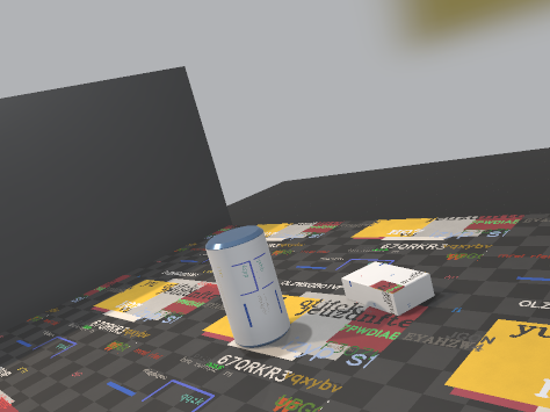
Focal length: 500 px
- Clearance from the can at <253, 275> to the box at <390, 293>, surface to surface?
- 78 mm
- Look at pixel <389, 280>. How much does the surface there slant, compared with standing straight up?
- 90 degrees
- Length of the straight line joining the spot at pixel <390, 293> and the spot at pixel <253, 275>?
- 144 mm
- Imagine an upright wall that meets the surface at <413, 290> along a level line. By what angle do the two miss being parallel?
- 1 degree
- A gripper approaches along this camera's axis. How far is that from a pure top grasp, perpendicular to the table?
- 79 degrees
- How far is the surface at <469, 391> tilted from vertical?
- 90 degrees
